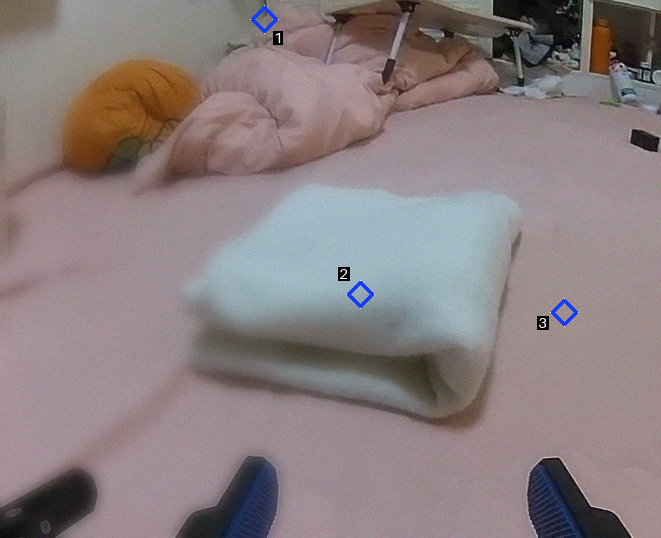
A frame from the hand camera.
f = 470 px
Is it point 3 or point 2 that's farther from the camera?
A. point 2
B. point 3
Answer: B. point 3
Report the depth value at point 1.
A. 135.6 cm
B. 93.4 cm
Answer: A. 135.6 cm
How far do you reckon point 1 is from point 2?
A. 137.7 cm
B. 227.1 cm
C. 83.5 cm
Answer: A. 137.7 cm
